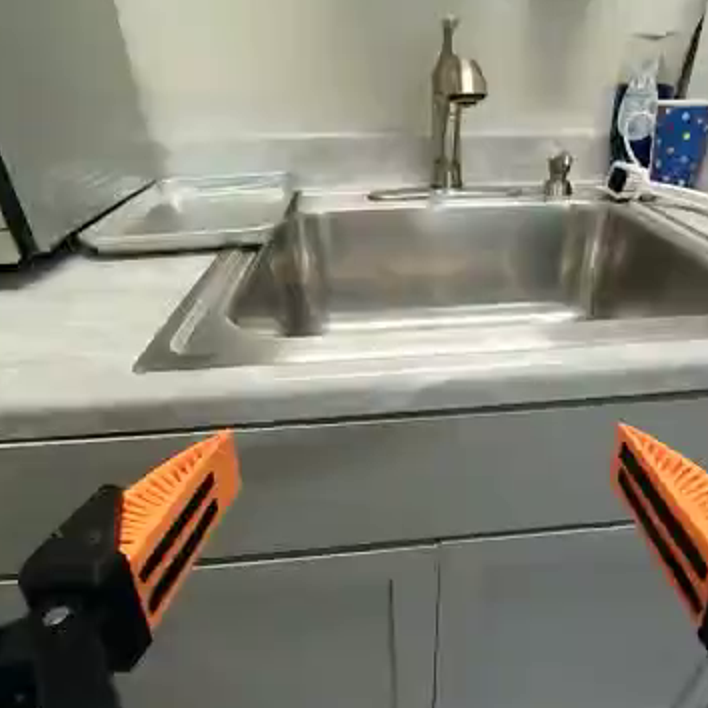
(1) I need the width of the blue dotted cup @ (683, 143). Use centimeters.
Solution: 7.9
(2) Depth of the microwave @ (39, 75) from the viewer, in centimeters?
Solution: 50.6
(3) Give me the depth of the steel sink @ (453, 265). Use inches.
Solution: 31.8
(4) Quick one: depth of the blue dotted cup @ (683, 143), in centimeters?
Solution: 73.8
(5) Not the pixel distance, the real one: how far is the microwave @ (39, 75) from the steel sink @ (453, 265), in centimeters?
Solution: 57.9
